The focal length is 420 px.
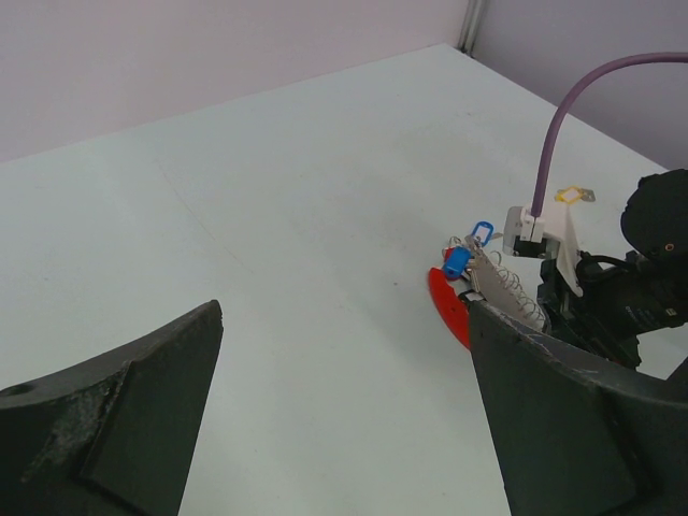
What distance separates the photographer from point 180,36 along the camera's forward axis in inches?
23.29

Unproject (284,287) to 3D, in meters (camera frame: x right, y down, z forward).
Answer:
(-0.070, 0.029, 0.464)

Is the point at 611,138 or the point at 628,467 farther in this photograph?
the point at 611,138

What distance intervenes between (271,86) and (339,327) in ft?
1.616

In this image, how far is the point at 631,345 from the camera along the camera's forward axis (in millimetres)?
333

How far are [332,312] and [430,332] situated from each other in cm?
10.6

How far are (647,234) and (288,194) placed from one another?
16.10 inches

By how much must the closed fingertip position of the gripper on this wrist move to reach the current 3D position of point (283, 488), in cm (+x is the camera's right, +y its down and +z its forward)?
(-5.0, 16.5, 18.6)

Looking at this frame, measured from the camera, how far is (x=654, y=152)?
0.734 meters

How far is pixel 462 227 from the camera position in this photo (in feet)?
1.810

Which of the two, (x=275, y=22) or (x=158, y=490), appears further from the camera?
(x=275, y=22)

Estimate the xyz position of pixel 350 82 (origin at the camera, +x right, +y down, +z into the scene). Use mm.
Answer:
(6, -329, 770)

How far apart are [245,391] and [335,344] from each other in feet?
0.321

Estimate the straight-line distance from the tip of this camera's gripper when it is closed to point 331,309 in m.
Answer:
0.304

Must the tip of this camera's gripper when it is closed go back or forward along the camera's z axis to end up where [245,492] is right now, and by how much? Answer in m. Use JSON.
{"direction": "forward", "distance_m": 0.181}

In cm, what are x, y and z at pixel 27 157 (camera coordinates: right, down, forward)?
(-43.4, -14.1, 56.3)

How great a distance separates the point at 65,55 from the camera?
0.527 m

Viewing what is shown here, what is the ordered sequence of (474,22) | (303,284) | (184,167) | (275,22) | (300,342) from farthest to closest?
(474,22)
(275,22)
(184,167)
(303,284)
(300,342)

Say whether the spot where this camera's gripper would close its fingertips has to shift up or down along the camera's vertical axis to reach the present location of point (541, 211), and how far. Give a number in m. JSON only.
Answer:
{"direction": "up", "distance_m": 0.056}

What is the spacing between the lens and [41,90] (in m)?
0.536

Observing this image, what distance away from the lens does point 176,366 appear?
11.0cm

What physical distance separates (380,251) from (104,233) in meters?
0.326

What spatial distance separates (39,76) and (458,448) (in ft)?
2.134

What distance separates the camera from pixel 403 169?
2.031ft

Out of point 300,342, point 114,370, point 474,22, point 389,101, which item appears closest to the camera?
point 114,370

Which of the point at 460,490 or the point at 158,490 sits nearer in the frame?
the point at 158,490

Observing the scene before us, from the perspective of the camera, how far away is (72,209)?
0.511m
